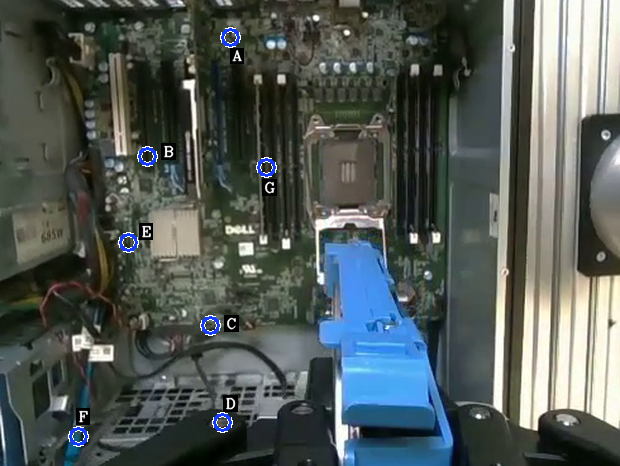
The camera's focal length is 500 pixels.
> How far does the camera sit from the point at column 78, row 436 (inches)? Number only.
15.8
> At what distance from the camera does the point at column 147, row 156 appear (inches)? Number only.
17.7
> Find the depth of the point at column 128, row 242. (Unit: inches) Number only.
18.3
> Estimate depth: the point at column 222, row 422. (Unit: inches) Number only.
4.4
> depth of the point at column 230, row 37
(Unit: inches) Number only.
17.2
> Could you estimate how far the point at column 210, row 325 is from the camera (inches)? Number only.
19.0
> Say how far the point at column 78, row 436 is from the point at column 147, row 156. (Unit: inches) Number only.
9.3
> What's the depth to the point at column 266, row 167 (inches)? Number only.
17.9
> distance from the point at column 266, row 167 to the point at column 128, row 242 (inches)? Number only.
5.7
